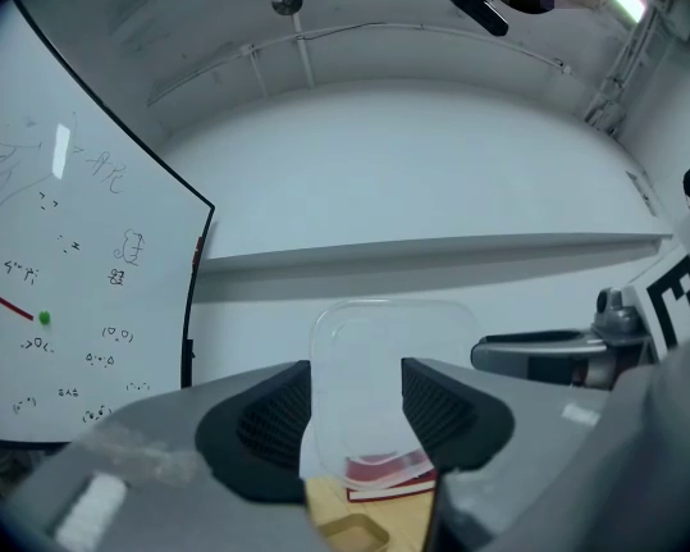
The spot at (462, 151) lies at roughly 0.741 m from the camera.
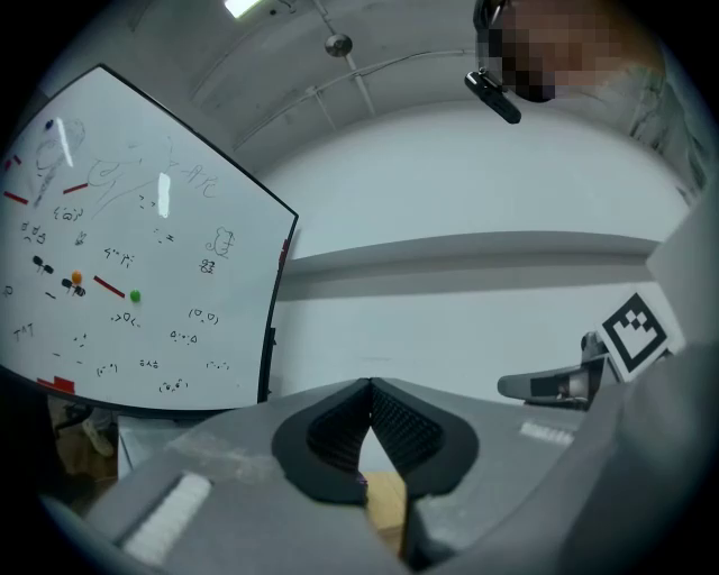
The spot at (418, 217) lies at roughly 0.579 m from the camera.
